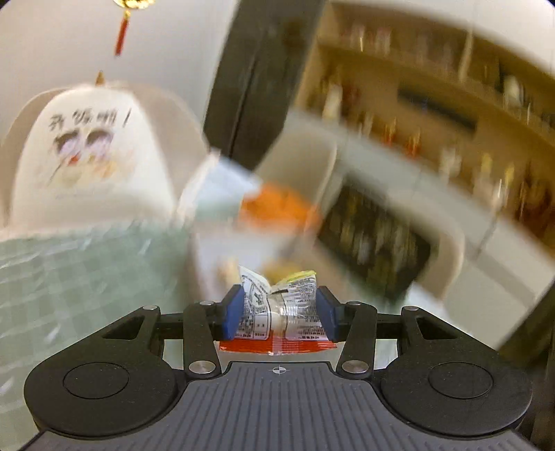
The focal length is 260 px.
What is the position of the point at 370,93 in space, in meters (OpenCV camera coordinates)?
(0.524, -0.776, 1.264)

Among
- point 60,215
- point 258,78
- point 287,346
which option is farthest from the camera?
point 258,78

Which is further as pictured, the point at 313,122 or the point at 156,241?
the point at 313,122

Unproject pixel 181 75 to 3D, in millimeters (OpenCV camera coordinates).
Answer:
(-707, -1123, 1559)

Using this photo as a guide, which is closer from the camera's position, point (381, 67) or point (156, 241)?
point (156, 241)

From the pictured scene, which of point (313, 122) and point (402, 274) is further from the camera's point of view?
point (313, 122)

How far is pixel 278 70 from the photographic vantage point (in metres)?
1.398

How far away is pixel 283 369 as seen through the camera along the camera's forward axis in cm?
6.1

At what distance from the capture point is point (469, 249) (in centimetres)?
91.4

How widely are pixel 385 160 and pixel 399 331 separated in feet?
3.842

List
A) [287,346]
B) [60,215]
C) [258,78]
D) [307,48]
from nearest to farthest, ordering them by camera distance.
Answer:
[287,346]
[60,215]
[307,48]
[258,78]

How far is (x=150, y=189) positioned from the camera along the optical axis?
0.437m

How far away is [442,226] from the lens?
674 millimetres

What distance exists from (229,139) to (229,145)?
0.050 metres

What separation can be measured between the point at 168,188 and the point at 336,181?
972 millimetres

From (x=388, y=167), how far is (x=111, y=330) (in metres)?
1.220

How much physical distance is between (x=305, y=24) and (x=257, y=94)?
1.893 feet

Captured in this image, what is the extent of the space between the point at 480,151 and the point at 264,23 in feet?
5.089

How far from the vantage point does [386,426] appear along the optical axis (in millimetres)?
39

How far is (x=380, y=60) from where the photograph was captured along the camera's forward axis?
3.798 ft

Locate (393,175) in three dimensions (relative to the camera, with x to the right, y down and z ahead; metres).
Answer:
(0.529, -0.247, 1.094)

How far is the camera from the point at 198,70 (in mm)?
1619

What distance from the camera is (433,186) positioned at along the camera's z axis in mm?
977
